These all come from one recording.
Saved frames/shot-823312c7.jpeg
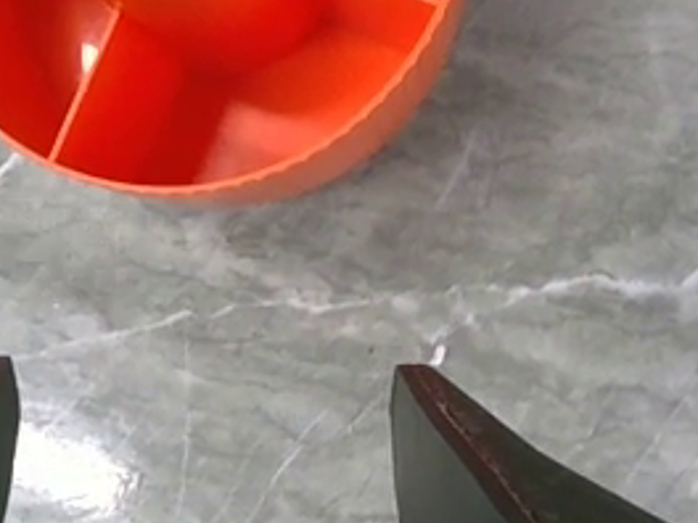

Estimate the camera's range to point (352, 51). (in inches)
12.5
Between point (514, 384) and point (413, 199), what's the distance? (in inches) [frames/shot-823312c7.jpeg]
2.6
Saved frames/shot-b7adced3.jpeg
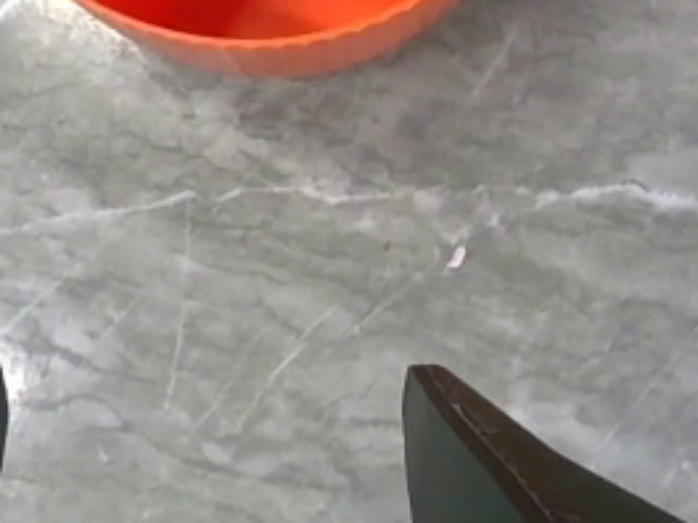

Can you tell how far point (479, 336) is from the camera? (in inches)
12.7
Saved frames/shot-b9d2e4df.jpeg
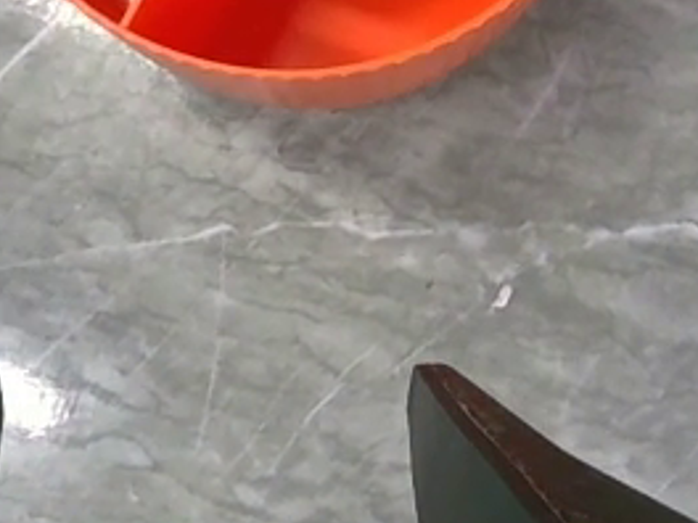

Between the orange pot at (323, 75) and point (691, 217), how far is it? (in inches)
5.5
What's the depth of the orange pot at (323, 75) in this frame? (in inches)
8.5
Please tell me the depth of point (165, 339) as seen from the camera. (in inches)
12.3
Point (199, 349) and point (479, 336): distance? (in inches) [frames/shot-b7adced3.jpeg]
3.4
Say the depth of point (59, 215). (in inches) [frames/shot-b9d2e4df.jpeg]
12.4
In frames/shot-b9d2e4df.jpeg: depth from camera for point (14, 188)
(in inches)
12.4
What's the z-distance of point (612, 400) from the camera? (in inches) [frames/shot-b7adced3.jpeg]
12.7
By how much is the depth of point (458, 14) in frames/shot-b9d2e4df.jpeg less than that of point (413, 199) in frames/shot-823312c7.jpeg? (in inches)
2.3
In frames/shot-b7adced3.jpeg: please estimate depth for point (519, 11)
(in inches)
12.5
